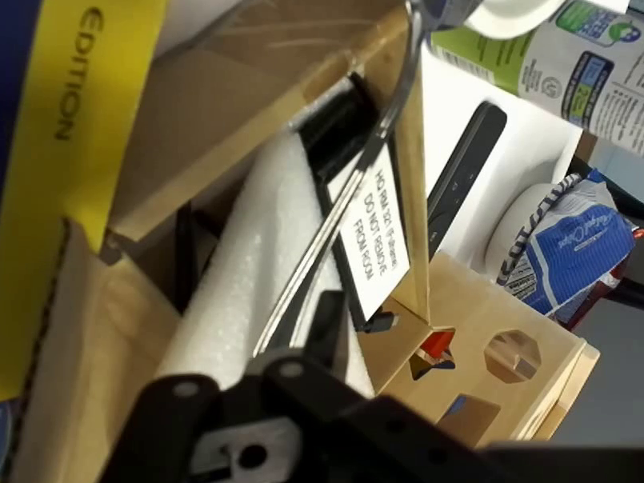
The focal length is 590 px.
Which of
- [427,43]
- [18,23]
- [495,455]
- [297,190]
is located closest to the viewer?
[495,455]

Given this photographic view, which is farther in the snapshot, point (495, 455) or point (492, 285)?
point (492, 285)

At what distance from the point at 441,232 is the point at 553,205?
0.469 feet

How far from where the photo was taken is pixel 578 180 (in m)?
0.524

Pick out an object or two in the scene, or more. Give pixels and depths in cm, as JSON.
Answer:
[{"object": "remote", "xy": [466, 173], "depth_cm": 40.5}]

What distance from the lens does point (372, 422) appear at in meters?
0.091

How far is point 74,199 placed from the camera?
141mm

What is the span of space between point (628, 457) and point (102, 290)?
0.402 ft

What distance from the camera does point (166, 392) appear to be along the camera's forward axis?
0.109 m

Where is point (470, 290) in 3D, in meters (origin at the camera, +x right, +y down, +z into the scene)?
(0.113, 0.038, 0.439)

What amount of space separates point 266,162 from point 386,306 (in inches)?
8.67

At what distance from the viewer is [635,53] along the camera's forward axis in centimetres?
22.5

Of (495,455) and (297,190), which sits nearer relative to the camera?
(495,455)

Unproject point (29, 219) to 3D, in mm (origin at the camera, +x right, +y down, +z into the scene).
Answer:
(-62, -5, 136)

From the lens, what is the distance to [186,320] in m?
0.166

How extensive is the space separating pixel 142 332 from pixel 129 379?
12 millimetres

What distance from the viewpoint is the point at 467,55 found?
27.7 cm

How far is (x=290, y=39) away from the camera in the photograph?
0.186 m
